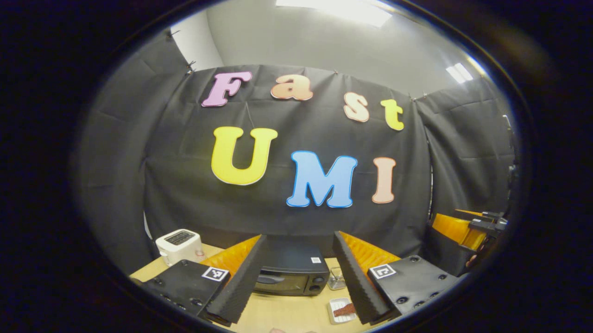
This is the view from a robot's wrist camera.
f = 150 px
more remote of the black electric oven and the surface at [306, 88] ... The surface at [306, 88].
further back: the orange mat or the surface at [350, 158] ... Not visible.
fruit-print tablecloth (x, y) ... Not in the image.
